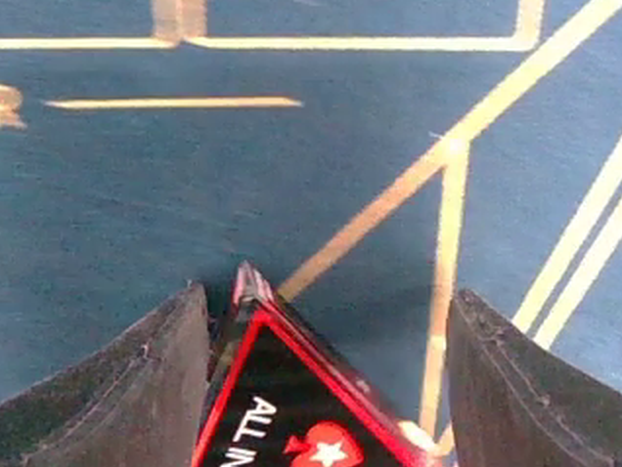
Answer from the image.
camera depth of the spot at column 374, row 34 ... 13.1cm
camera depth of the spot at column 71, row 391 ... 9.5cm
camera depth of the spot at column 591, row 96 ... 14.2cm
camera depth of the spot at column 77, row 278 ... 14.6cm
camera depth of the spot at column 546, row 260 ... 15.7cm
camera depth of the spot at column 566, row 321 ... 16.5cm
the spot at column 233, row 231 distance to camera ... 14.5cm
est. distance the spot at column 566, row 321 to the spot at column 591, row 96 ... 5.0cm
